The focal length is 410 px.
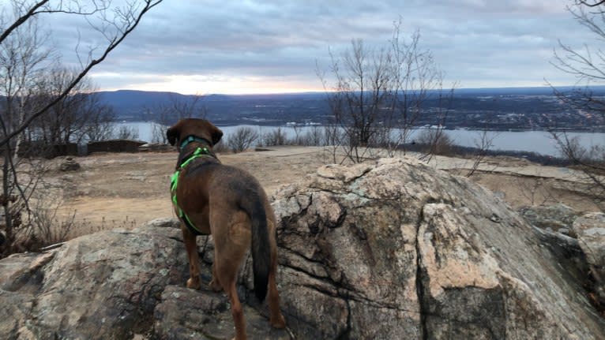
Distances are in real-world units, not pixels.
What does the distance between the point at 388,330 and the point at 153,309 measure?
2.00m

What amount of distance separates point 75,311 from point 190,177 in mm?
1448

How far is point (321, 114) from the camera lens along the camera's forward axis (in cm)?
1578

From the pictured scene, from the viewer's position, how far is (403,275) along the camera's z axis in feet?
10.2

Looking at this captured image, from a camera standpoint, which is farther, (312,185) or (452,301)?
(312,185)

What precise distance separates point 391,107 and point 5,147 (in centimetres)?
717

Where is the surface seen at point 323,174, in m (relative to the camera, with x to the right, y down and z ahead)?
(0.21, 0.05, 4.16)

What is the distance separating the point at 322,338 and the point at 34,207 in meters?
9.05

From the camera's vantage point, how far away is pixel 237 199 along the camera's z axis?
2.89 metres

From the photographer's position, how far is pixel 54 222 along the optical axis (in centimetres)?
898

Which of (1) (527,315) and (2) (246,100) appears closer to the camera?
(1) (527,315)

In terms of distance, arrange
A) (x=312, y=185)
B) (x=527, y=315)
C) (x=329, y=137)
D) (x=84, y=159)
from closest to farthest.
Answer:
1. (x=527, y=315)
2. (x=312, y=185)
3. (x=329, y=137)
4. (x=84, y=159)

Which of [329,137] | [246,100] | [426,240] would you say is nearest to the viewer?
[426,240]

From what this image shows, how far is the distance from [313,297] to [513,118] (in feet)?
40.5

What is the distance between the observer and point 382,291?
313 cm

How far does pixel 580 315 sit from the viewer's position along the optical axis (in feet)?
9.76

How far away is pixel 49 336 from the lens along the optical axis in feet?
10.4

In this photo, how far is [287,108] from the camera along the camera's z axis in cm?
4347

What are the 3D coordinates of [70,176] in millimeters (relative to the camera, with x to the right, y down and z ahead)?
(-8375, 228, 14852)

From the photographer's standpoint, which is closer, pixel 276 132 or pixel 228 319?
pixel 228 319

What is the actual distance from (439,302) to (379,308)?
0.44m

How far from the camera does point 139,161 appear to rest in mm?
17266

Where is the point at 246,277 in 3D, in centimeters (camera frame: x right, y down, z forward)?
(-49, 95, 364)
